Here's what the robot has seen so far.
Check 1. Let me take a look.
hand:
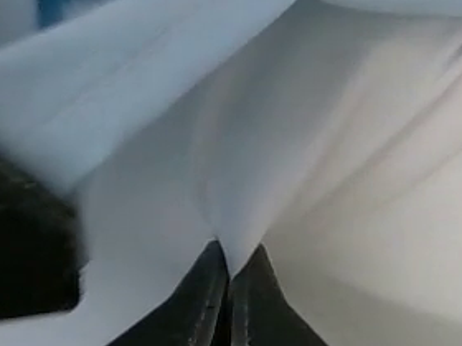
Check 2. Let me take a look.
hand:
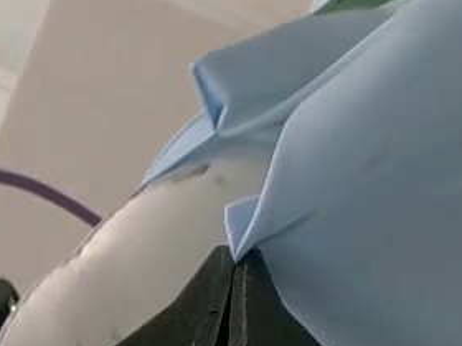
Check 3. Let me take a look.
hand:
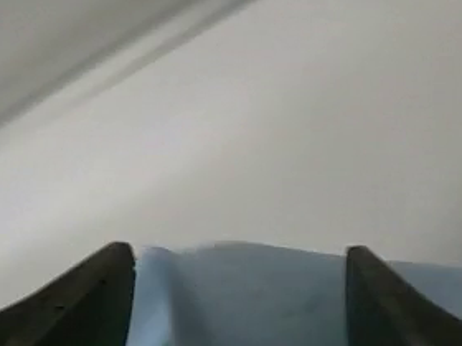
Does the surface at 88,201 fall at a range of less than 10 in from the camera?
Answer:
no
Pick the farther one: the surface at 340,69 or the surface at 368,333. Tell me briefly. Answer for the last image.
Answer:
I think the surface at 340,69.
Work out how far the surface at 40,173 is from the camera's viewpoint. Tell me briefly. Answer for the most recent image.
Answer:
The depth is 22.1 in.
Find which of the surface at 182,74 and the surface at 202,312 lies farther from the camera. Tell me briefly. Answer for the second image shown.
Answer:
The surface at 182,74, by depth.
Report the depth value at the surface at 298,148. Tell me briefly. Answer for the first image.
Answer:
Estimated at 7.1 in.
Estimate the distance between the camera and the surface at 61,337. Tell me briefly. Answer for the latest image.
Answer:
Roughly 3.9 in.
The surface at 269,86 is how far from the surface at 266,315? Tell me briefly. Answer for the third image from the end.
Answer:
Best guess: 3.9 in.
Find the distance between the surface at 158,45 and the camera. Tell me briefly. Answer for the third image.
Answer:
Its depth is about 20.8 in.
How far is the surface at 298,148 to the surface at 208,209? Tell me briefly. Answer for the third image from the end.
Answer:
Somewhere around 1.2 in.
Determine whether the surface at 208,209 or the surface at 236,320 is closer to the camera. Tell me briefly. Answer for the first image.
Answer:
The surface at 236,320 is closer.
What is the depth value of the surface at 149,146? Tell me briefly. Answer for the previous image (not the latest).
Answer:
34.9 in.
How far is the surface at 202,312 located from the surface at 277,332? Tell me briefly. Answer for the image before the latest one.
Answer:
They're about 0.5 in apart.
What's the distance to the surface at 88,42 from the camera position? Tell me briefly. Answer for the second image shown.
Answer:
Close to 34.7 in.
